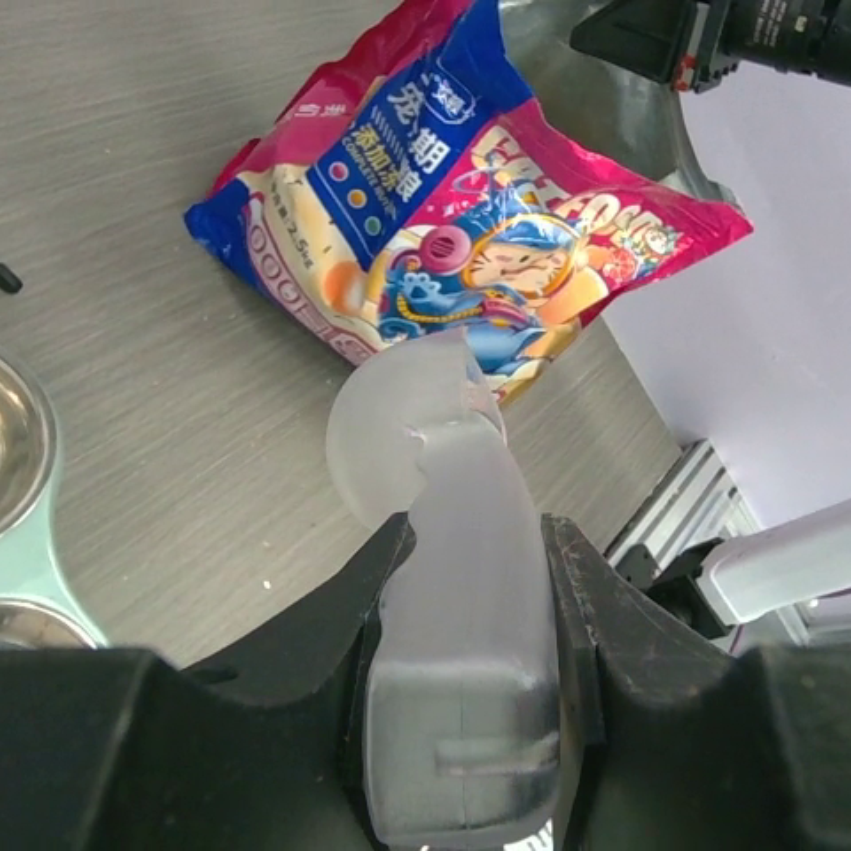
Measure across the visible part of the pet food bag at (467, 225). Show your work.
True size ≈ 24.7 cm
Opposite edges: (305, 86), (582, 324)
Apparent size = √((582 − 305)² + (324 − 86)²) = 365 px
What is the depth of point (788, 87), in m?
0.729
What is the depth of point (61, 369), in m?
0.504
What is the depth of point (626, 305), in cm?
93.8
